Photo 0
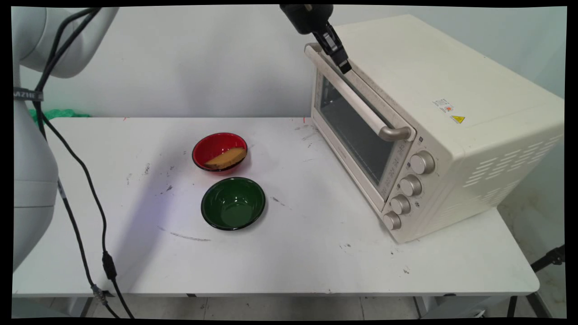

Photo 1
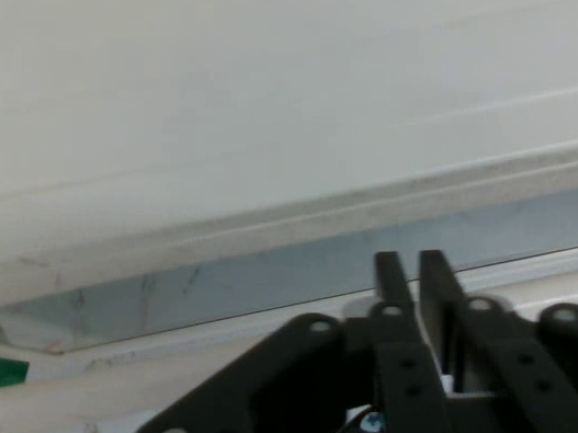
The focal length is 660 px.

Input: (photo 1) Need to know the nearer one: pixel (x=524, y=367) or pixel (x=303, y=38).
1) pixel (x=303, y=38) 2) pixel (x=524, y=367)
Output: 2
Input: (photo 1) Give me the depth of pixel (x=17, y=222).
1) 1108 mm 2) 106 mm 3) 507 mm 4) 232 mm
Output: 4
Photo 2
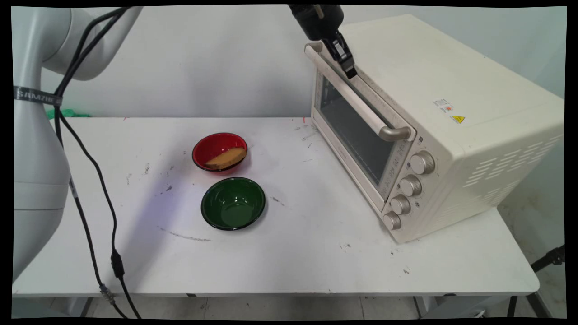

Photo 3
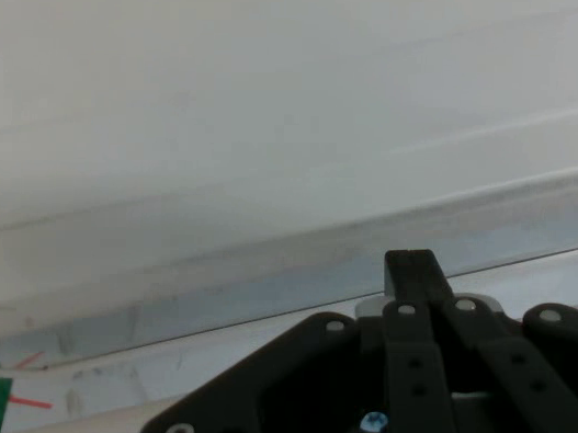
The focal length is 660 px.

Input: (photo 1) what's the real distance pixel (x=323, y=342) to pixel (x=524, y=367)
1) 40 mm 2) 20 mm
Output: 1
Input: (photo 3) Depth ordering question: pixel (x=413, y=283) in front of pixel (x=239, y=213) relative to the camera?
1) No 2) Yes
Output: 2
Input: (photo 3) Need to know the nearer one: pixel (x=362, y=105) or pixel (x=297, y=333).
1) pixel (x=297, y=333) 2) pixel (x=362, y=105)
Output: 1
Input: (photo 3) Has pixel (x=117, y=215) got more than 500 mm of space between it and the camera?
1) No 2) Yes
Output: 1
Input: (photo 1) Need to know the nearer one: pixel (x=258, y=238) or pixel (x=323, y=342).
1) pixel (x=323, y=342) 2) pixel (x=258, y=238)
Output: 1
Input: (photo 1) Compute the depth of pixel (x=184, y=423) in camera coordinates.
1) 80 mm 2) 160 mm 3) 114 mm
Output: 3
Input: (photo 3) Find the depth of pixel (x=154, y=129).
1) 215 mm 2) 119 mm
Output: 1
